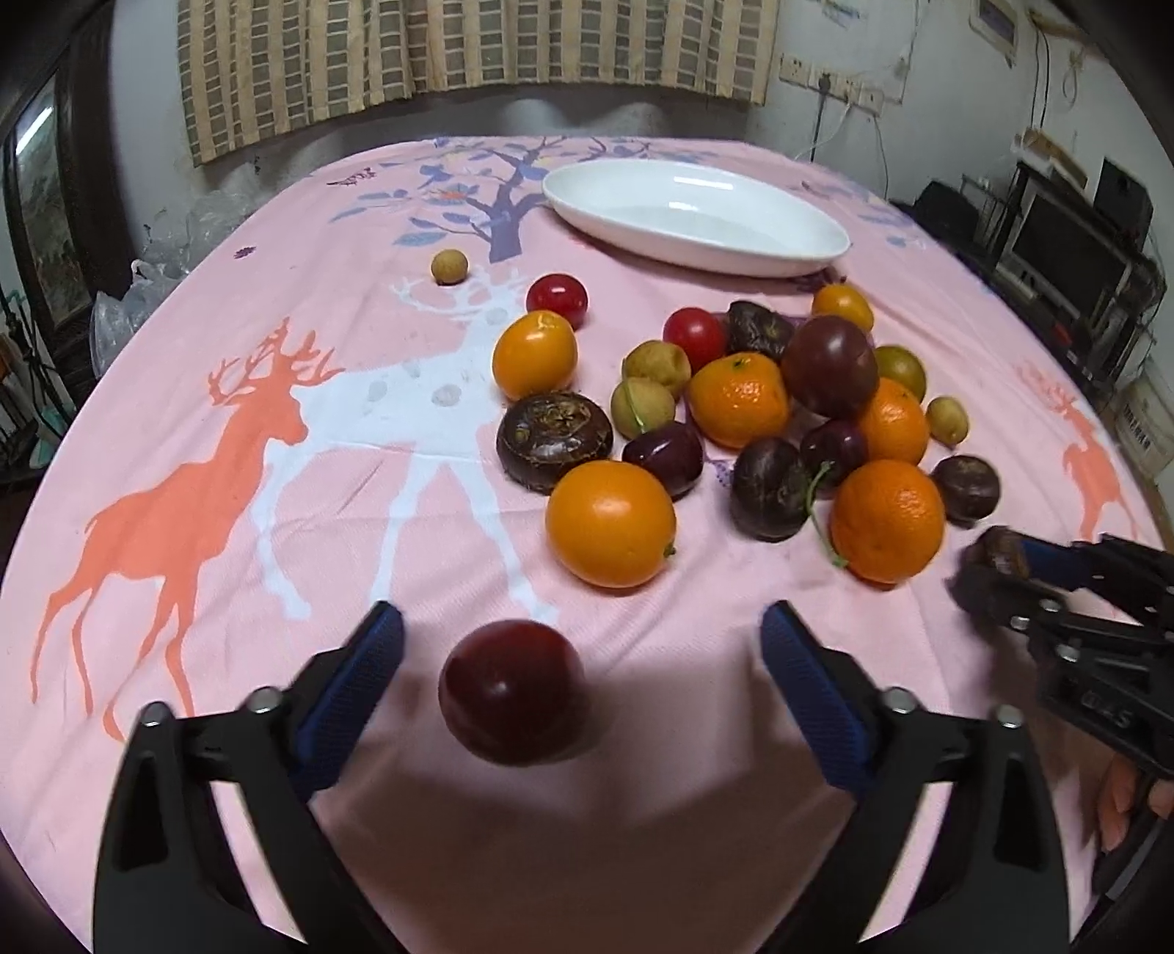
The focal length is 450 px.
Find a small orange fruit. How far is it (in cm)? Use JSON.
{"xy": [739, 402], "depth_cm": 16.1}
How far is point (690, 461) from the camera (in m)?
0.151
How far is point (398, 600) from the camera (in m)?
0.132
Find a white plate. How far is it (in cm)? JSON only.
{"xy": [679, 213], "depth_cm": 34.3}
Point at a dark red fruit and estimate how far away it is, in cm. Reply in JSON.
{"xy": [511, 680], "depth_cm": 9.4}
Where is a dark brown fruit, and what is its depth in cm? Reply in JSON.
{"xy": [552, 432], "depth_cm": 15.6}
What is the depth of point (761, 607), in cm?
13.4
